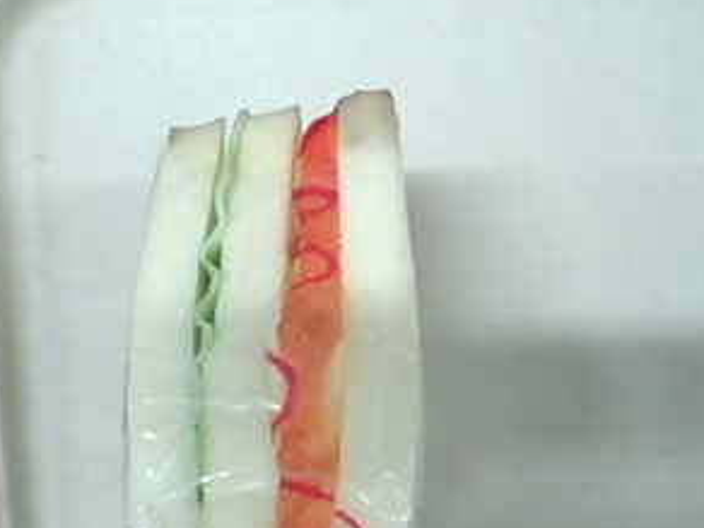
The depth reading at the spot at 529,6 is 24.7 cm.
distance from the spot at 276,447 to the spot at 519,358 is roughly 12.0 cm
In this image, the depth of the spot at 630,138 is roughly 24.7 cm.
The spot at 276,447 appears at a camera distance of 14.9 cm.
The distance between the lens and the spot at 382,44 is 25.1 cm.
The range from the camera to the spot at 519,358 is 25.4 cm.
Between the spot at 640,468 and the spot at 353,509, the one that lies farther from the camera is the spot at 640,468.
